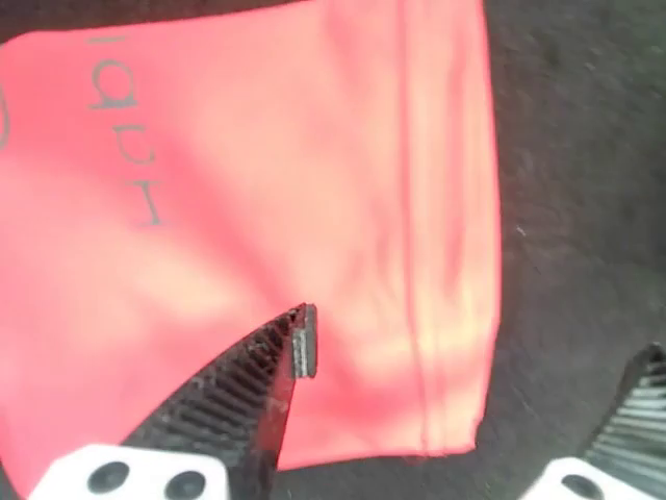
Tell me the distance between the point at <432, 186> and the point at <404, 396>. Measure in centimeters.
7.6cm
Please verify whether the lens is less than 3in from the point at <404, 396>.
nope
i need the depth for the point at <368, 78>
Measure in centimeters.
13.1cm
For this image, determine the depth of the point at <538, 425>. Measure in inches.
7.1in
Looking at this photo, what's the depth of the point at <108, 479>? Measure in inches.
2.9in
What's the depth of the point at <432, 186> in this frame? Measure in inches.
5.6in
